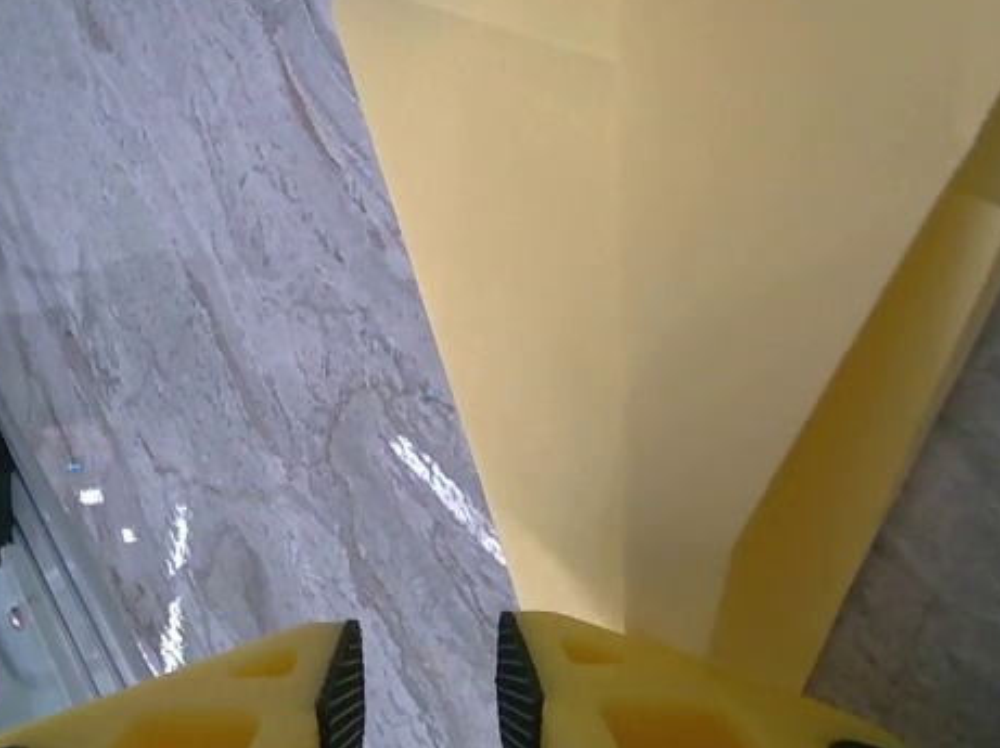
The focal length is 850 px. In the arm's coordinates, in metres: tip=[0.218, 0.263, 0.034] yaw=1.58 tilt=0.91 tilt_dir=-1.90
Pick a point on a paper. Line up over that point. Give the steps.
Paper: at (745, 204)
Where the gripper would land: (569, 590)
Offset right in the image: about 0.022 m
Offset up in the image: about 0.049 m
Image right, in the arm's axes = (cos(yaw), sin(yaw)) = (cos(1.58), sin(1.58)) = (-0.009, 1.000)
Image up, in the arm's axes = (-sin(yaw), cos(yaw)) = (-1.000, -0.009)
Move = offset right * image right + offset up * image up = 0.022 * (-0.009, 1.000) + 0.049 * (-1.000, -0.009) = (-0.049, 0.022) m
New position = tip + move = (0.218, 0.263) + (-0.049, 0.022) = (0.169, 0.285) m
Length of the move = sqrt((-0.049)^2 + 0.022^2) = 0.054 m
Lined up already (within 0.02 m)? 0.054 >= 0.02, so no
